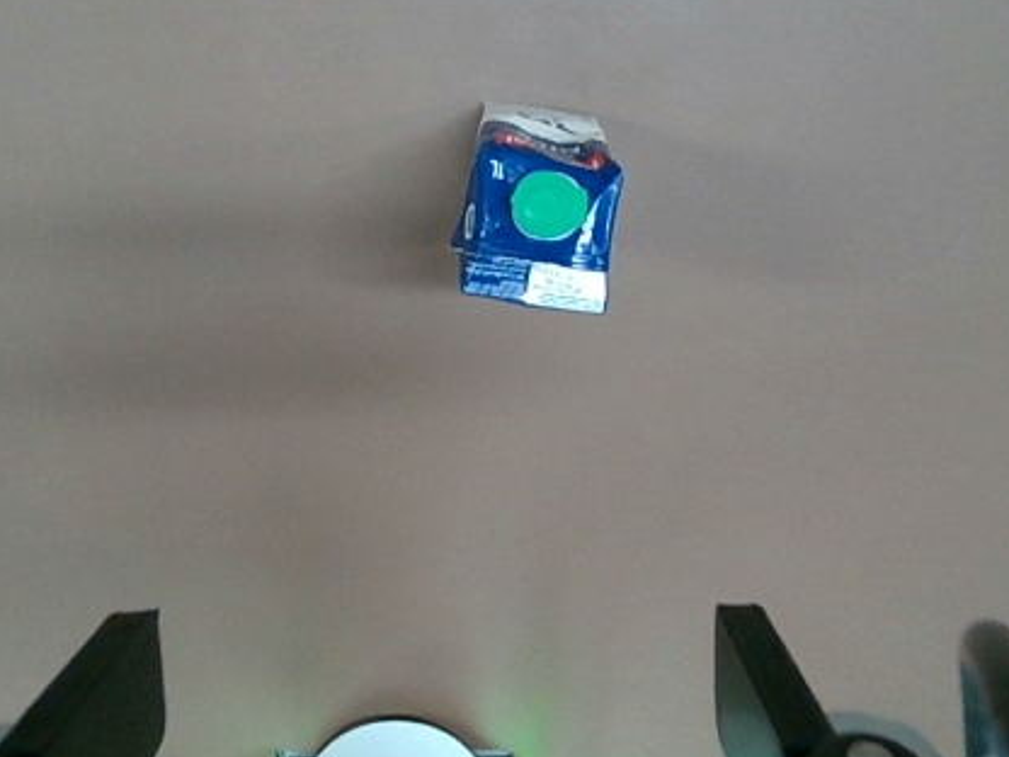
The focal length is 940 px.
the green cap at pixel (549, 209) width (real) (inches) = 1.4
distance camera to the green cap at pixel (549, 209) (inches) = 17.2
